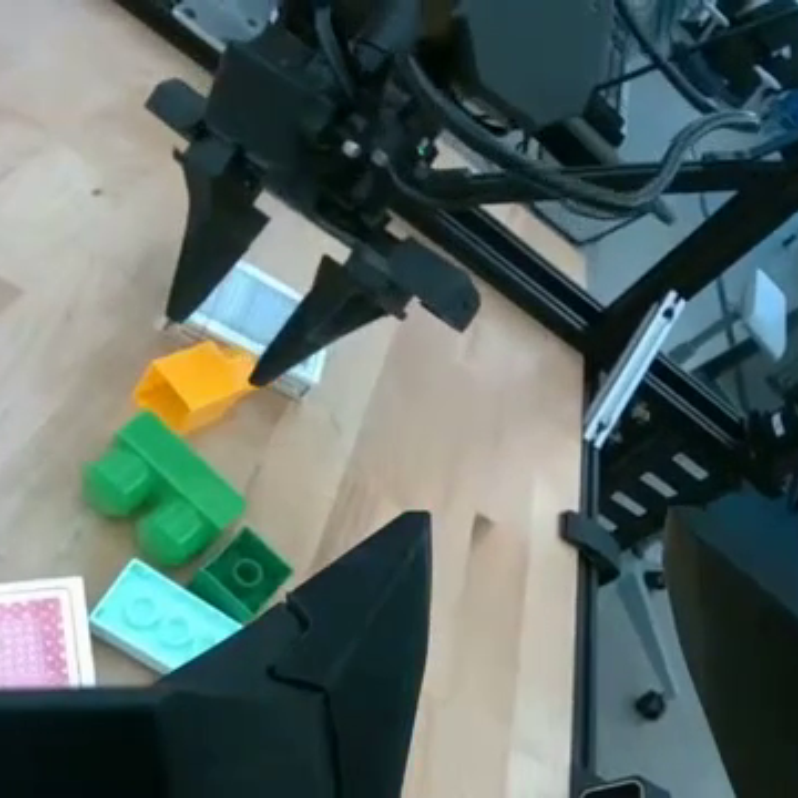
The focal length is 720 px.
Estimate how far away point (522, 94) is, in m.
0.274
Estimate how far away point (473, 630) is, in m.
0.412
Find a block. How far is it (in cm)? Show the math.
Position in the image: (154, 621)
Endpoints: (140, 660), (185, 590)
Apparent size = sqrt((185 - 140)^2 + (660 - 590)^2) = 83 px
Physical size ≈ 3.2 cm
Depth = focal length * physical size / apparent size = 720 * 3.2 / 83 = 27.8 cm
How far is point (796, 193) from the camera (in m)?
0.547
